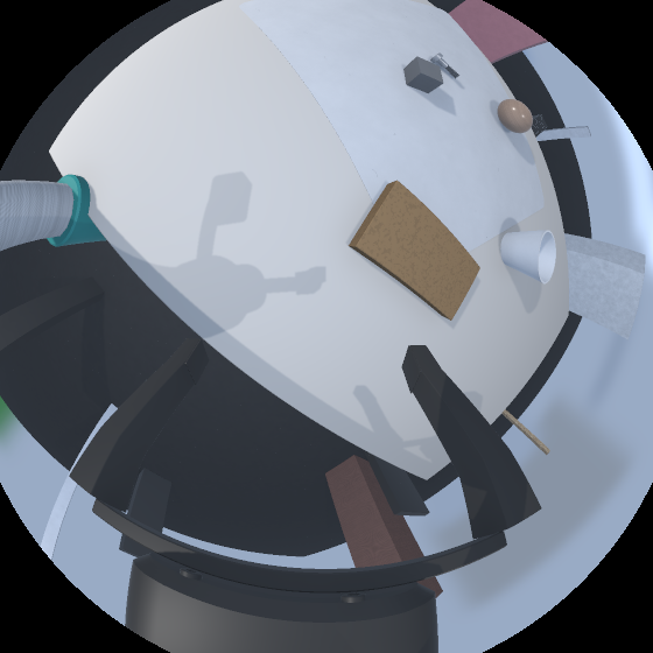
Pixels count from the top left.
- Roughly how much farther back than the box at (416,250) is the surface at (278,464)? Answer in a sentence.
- The distance from the camera to the surface at (278,464) minus the distance to the box at (416,250) comes out to 135.7 cm.
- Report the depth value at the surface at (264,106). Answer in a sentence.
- The estimated depth of the surface at (264,106) from the camera is 14.7 cm.
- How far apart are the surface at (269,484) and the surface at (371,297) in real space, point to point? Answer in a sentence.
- The surface at (269,484) and the surface at (371,297) are 213.6 cm apart.
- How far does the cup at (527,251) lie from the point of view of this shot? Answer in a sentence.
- The range from the camera to the cup at (527,251) is 21.8 cm.
